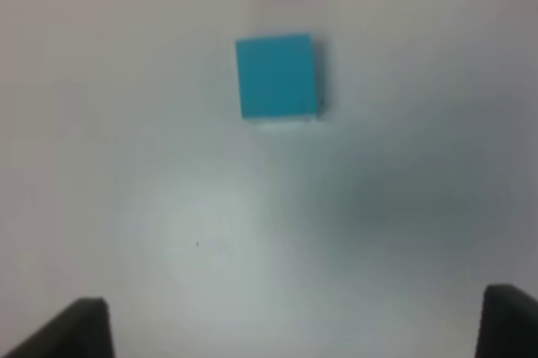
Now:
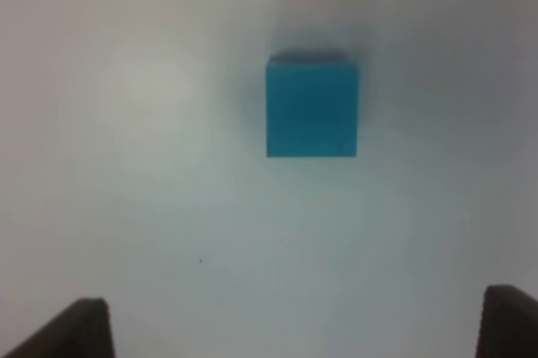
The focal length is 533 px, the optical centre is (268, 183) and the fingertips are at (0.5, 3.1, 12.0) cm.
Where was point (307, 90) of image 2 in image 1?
[270, 58]
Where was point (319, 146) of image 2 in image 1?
[283, 105]
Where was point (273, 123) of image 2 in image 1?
[244, 88]
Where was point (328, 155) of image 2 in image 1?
[291, 113]
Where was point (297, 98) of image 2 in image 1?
[263, 66]
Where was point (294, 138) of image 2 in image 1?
[262, 100]
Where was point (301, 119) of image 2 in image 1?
[267, 83]
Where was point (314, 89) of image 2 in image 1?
[276, 56]
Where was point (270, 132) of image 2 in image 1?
[242, 96]
